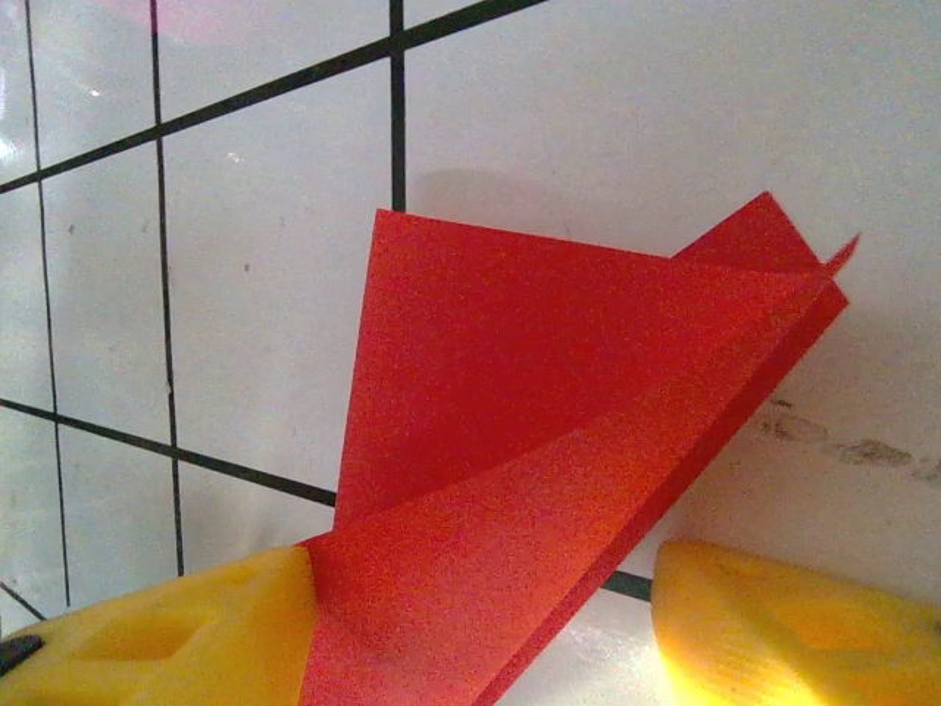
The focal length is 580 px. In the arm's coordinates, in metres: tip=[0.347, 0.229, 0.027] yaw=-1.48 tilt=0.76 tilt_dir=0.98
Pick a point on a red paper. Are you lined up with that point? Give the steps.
Red paper: pixel (547, 386)
Where the gripper would land if lowered straight down: (482, 573)
Error right in the image ≈ 0.010 m
Error up in the image ≈ 0.030 m
Image right, in the arm's axes = (cos(yaw), sin(yaw)) = (cos(-1.48), sin(-1.48)) = (0.091, -0.996)
Image up, in the arm's axes = (-sin(yaw), cos(yaw)) = (0.996, 0.091)
Move = error right × image right + error up × image up = 0.010 × (0.091, -0.996) + 0.030 × (0.996, 0.091) = (0.031, -0.007) m
Goal = tip + move = (0.347, 0.229) + (0.031, -0.007) = (0.378, 0.222) m
Distance to move = √(0.031² + (-0.007)²) = 0.032 m
Lined up (within 0.02 m)? 0.032 ≥ 0.02, so no
